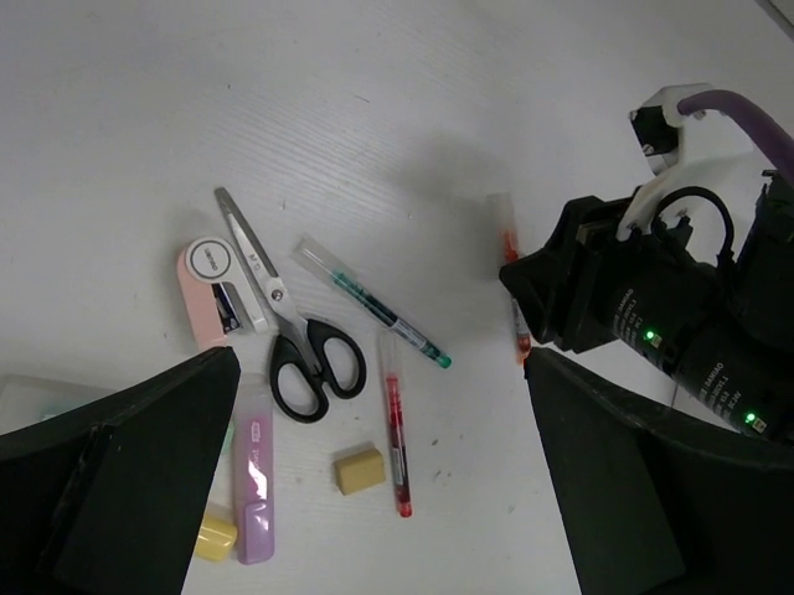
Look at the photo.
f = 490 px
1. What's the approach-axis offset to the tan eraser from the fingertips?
about 1.6 in
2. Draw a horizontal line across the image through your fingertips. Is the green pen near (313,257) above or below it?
above
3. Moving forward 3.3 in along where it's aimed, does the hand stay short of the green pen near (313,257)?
yes
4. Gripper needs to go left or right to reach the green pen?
left
